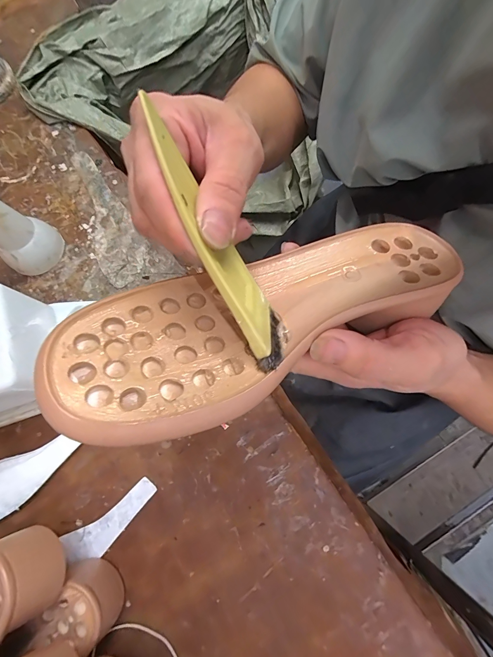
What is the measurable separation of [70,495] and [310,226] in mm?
489

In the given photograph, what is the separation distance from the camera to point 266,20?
0.550m

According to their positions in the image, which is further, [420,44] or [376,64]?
[376,64]

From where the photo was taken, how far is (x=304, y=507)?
1.108 ft

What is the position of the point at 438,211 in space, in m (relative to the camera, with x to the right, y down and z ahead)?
(0.153, -0.093, 0.257)

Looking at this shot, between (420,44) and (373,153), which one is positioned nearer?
(420,44)

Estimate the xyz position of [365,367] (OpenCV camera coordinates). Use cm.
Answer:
(6.2, 2.0, 16.7)

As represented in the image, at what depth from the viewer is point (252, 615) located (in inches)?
12.45

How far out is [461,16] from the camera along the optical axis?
188 millimetres

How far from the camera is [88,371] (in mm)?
155

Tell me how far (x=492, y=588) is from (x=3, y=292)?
0.815 m

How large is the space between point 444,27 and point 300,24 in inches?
5.48

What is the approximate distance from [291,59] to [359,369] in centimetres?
31.2

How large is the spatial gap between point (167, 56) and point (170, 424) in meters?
0.632

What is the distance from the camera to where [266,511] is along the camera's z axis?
33.7 centimetres

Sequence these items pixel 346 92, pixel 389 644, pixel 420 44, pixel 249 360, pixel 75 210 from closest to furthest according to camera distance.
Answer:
pixel 249 360, pixel 420 44, pixel 346 92, pixel 389 644, pixel 75 210

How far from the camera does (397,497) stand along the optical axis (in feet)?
2.640

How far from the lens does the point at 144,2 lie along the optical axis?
0.521 meters

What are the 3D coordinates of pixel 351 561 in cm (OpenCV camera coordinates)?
(10.7, 23.6, 32.4)

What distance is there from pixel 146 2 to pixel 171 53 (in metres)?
0.088

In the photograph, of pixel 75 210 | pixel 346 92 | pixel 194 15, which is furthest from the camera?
pixel 194 15

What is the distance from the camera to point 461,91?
196 millimetres
